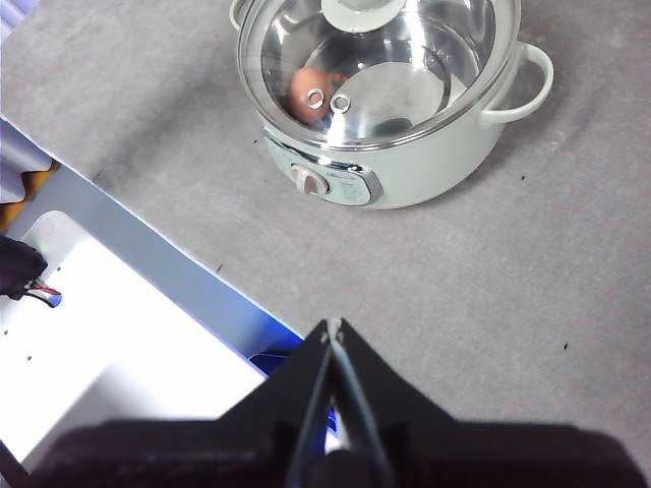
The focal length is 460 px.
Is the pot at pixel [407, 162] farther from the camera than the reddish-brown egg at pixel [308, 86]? no
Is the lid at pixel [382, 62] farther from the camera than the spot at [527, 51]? yes
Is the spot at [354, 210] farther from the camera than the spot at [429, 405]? yes
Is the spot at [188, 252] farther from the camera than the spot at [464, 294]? yes
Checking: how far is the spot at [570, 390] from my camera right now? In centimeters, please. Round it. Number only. 39
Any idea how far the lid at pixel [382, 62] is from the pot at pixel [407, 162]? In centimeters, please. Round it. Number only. 18
